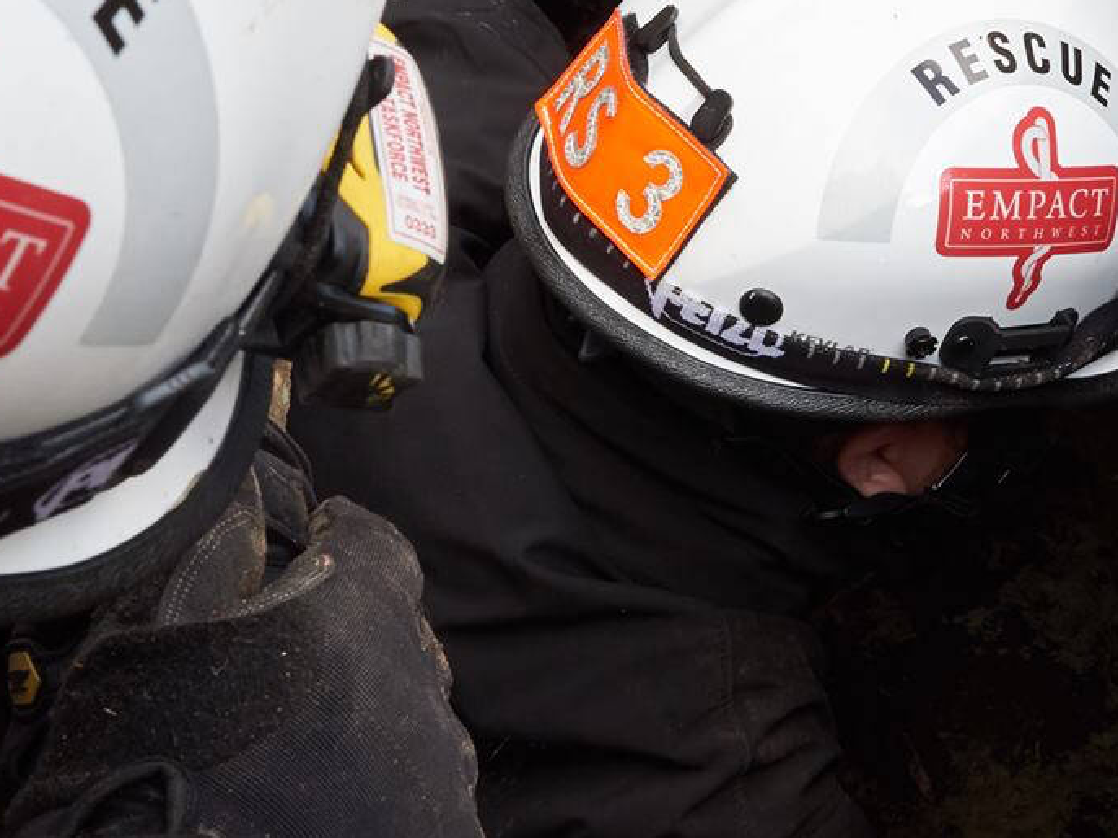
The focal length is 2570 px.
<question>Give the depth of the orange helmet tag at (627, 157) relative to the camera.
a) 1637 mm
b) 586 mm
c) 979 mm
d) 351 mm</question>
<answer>c</answer>
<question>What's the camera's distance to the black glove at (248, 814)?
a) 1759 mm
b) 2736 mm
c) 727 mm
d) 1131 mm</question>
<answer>c</answer>
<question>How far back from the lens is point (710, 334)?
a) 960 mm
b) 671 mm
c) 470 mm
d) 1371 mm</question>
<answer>a</answer>
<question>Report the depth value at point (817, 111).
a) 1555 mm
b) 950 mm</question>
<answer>b</answer>
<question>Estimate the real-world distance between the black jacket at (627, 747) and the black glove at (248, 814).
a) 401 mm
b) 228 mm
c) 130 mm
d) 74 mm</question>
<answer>b</answer>
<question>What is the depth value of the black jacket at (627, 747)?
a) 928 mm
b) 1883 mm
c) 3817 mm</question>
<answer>a</answer>
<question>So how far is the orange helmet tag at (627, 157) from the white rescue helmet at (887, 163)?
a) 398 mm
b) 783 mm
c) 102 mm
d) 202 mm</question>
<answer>c</answer>
